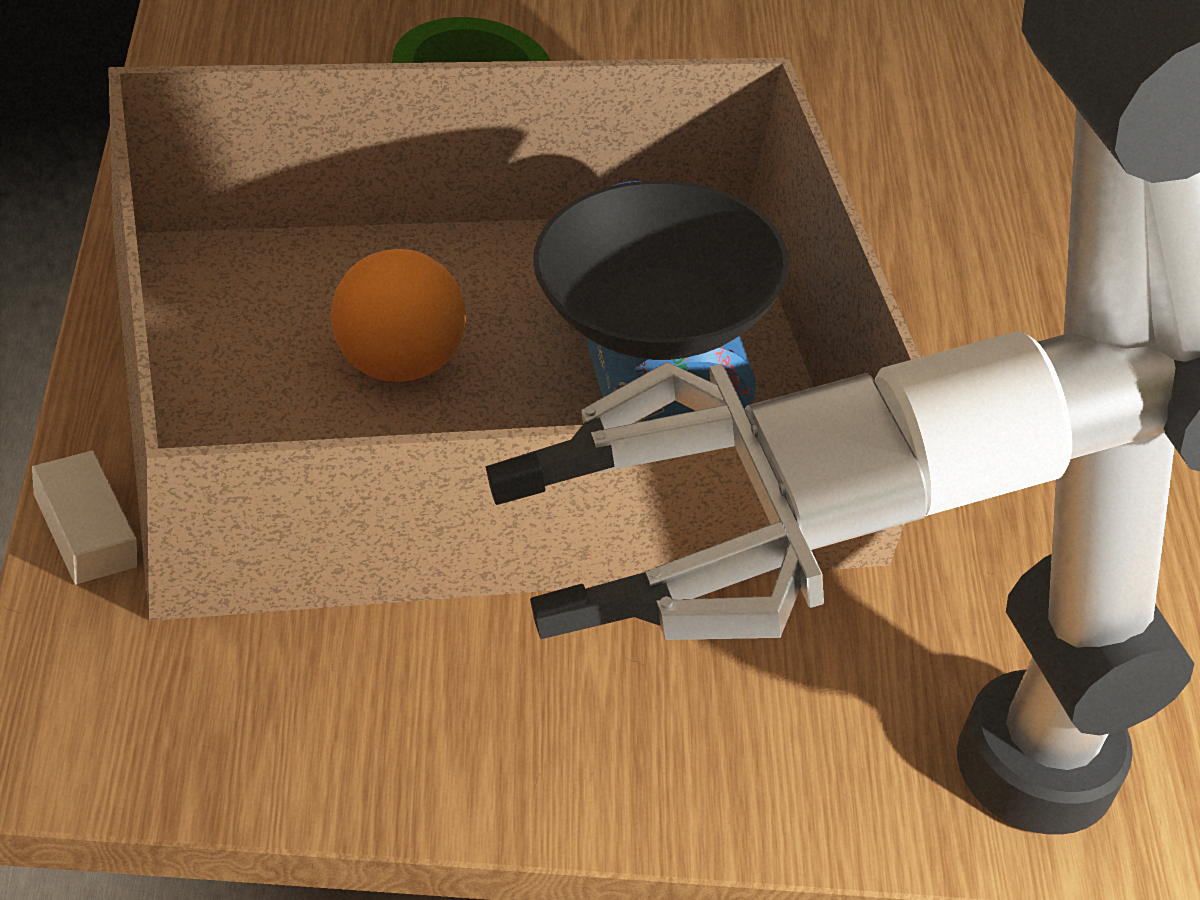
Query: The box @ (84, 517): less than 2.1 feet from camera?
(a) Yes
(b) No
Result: b
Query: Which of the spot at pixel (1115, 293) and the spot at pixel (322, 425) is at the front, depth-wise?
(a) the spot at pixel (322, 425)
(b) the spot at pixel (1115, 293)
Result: b
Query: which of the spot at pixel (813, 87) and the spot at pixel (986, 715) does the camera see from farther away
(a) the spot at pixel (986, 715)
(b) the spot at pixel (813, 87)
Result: b
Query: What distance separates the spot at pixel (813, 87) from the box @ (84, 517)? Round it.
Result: 2 feet
